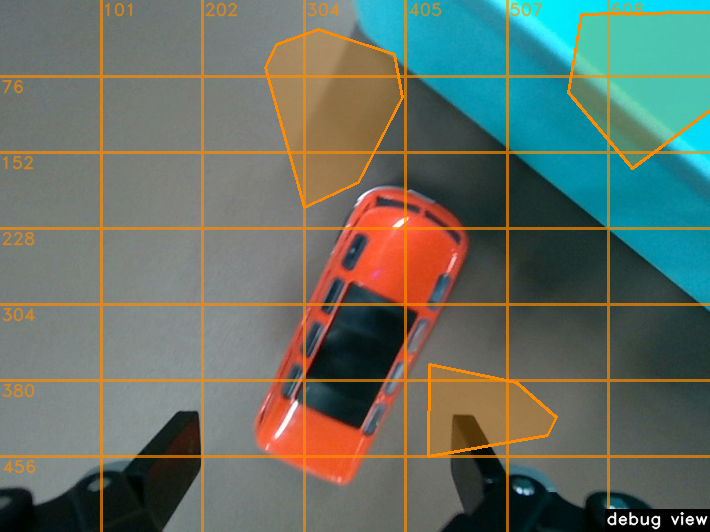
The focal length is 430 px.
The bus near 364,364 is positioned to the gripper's right.
